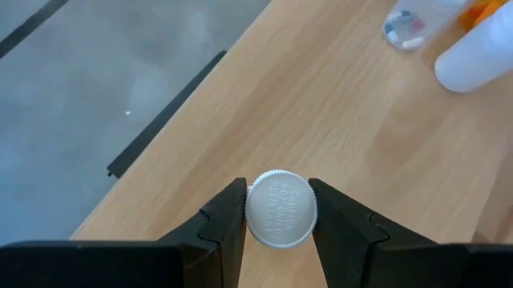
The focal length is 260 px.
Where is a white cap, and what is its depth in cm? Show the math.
Location: (280, 200)
Endpoints: (281, 170), (281, 248)
Apparent size = 248 - 170 = 78 px
Physical size ~ 2.7 cm
Distance from the camera = focal length * physical size / apparent size = 260 * 2.7 / 78 = 9.0 cm
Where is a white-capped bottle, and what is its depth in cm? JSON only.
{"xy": [476, 60], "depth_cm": 15.7}
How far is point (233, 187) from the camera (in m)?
0.094
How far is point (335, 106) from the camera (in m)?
0.172
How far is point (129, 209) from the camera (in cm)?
14.9
